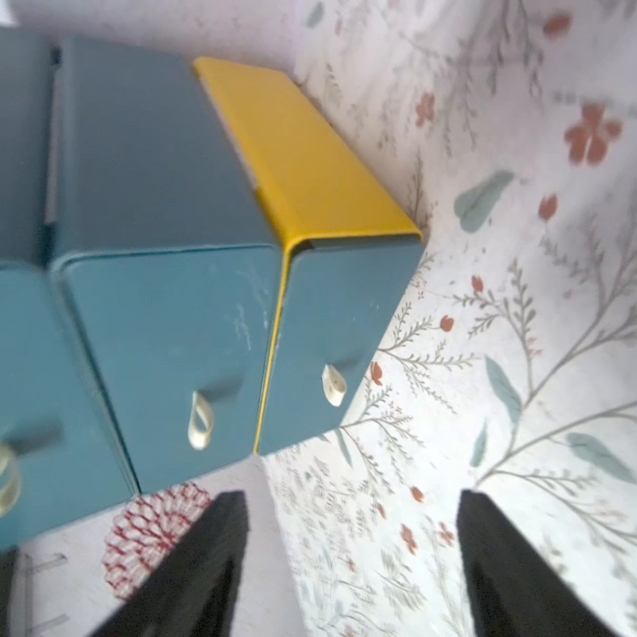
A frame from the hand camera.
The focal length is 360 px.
distance from fingertips to the cream loop pulls at pixel (198, 420) = 113 mm
the yellow sleeve at pixel (308, 160) sideways correction = 24 mm left
gripper advance to level with the yellow sleeve at pixel (308, 160) = 136 mm
EE-frame vertical error the yellow sleeve at pixel (308, 160) = 71 mm up
